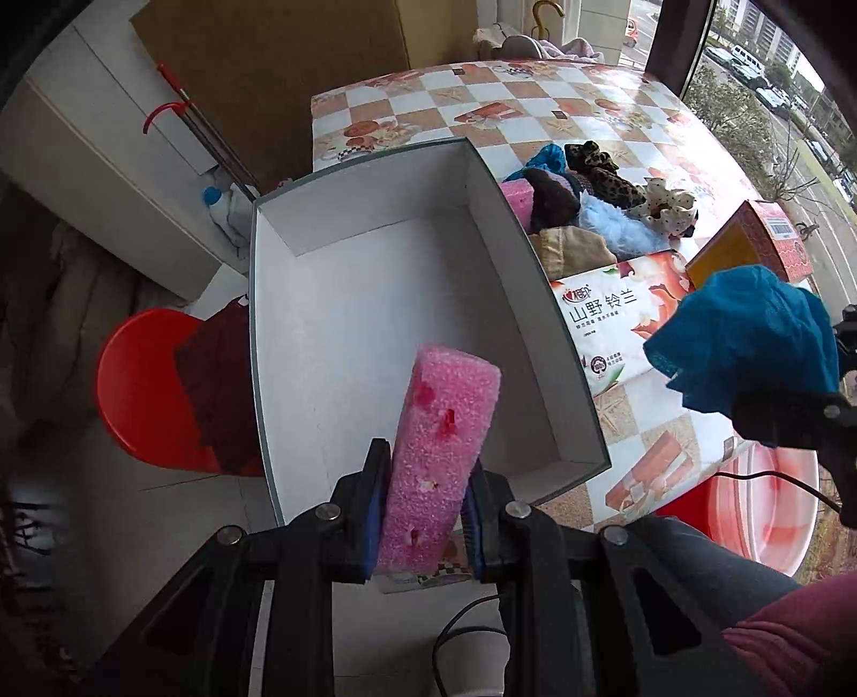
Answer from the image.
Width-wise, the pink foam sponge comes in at 22 millimeters.
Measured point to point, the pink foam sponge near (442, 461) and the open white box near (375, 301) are 249 millimeters apart.
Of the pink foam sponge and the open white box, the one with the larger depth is the open white box.
